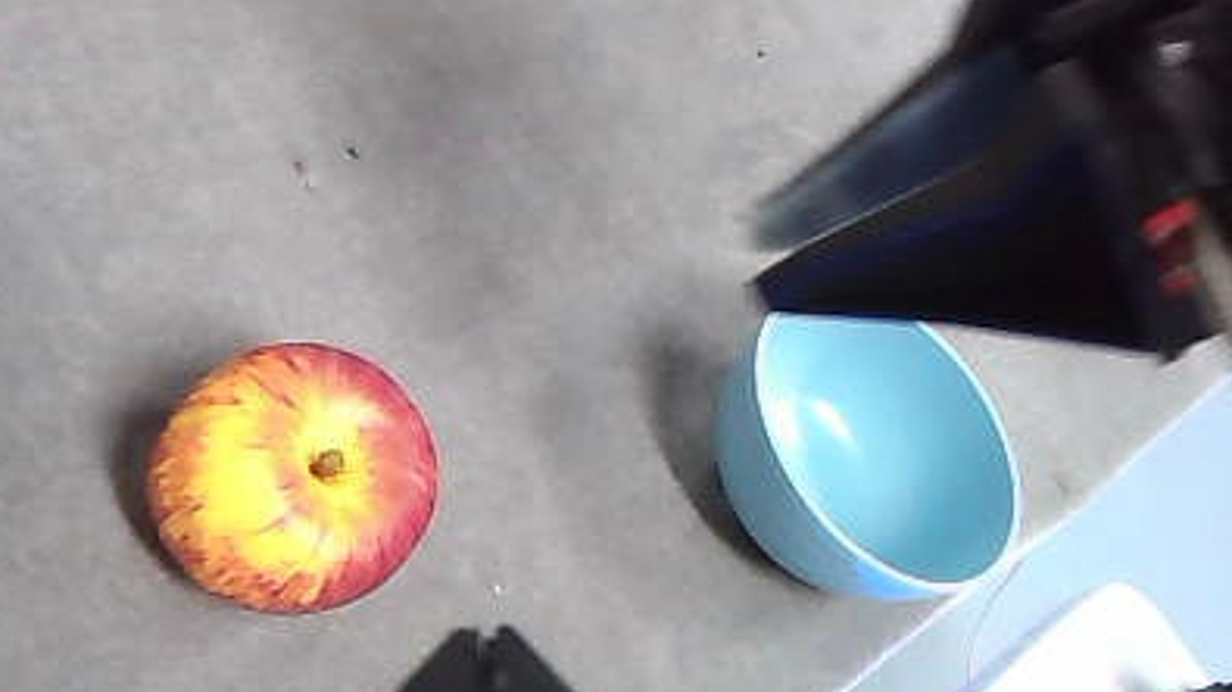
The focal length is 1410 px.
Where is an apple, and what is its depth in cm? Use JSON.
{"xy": [294, 475], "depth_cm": 37.7}
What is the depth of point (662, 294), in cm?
55.8
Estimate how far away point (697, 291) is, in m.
0.569
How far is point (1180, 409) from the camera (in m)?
0.702
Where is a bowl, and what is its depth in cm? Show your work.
Location: (871, 456)
Opposite edges: (715, 452), (1014, 467)
Span in the image = √((1014 − 715)² + (467 − 452)²) = 299 px
Actual span ≈ 11.5 cm
Distance from the camera = focal length × actual span ÷ span in the image = 1410 × 11.5 ÷ 299 = 54.2 cm
